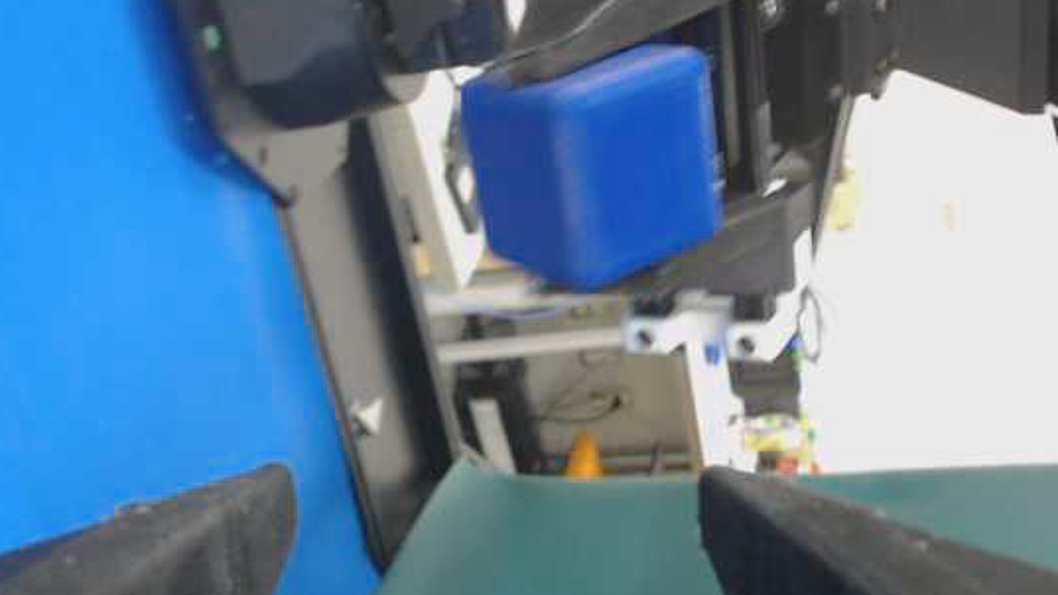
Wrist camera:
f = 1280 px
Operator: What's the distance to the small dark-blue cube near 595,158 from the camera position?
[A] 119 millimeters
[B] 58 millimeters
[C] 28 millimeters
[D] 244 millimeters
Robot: [D]
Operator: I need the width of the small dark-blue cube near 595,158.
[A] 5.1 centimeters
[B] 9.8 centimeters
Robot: [A]
